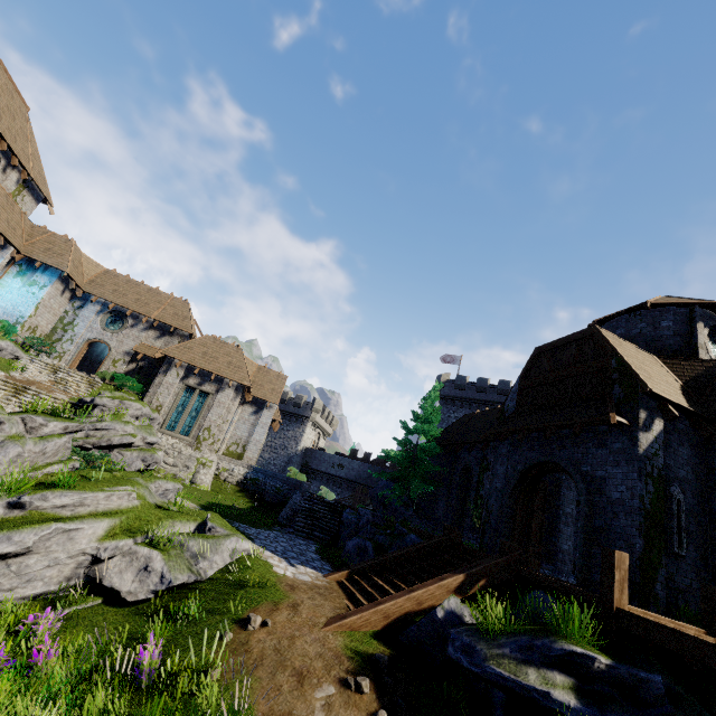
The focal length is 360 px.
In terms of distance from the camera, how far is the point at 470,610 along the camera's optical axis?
8.17 meters

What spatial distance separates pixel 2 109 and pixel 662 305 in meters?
41.0

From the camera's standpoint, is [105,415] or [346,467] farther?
[346,467]

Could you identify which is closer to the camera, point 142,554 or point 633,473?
point 142,554

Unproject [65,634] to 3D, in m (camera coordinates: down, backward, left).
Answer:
(5.66, -7.31, 5.98)

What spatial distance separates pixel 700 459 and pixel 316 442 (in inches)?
1934

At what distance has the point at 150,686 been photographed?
6.27m

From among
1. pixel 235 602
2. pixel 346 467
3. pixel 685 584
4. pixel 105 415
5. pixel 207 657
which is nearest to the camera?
pixel 207 657

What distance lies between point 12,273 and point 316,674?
31825 millimetres

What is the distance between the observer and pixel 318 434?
56.5 meters

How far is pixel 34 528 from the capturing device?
305 inches

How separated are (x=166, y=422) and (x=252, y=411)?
6.80 metres

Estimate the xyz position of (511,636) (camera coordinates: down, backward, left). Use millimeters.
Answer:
(5248, -6758, -2904)

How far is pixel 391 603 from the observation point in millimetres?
8562

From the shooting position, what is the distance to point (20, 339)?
2475 cm

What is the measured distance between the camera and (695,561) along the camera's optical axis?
10219 mm

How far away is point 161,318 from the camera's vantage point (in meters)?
29.8

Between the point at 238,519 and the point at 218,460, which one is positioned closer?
the point at 238,519

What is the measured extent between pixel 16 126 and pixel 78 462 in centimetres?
2870

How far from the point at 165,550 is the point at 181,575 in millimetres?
809

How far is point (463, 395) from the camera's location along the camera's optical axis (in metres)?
44.2

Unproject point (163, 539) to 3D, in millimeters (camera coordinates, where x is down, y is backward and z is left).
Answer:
(4840, -9531, 5168)

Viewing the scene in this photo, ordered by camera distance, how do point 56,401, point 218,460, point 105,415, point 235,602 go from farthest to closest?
point 218,460, point 56,401, point 105,415, point 235,602
